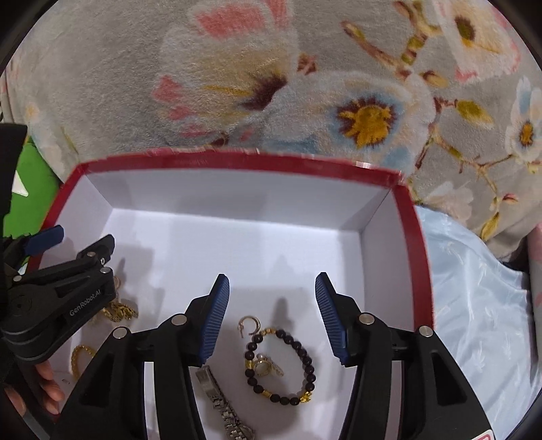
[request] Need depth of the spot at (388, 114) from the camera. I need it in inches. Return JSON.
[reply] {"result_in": 7.3}
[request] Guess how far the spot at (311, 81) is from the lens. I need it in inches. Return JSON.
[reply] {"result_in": 7.0}
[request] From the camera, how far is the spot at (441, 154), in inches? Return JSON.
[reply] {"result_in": 8.2}
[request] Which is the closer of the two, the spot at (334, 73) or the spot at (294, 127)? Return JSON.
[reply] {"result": "spot at (334, 73)"}
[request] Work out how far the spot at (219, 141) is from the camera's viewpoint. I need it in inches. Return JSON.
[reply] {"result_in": 9.8}
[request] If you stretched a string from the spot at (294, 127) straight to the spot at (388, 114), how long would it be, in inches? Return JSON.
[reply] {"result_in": 4.5}
